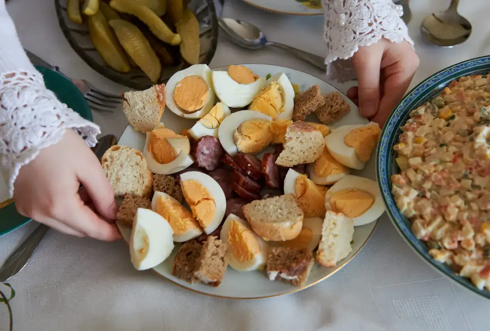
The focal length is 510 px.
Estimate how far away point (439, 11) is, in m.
0.63
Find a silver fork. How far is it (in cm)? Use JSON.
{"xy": [85, 89], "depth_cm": 57.6}
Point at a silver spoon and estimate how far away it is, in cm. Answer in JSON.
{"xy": [260, 40], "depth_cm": 61.8}
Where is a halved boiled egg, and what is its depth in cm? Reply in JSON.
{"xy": [203, 199], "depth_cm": 47.8}
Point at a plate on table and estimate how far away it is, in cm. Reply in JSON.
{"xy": [259, 277], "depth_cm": 45.2}
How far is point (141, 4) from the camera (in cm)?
57.2
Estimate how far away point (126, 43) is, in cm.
56.1
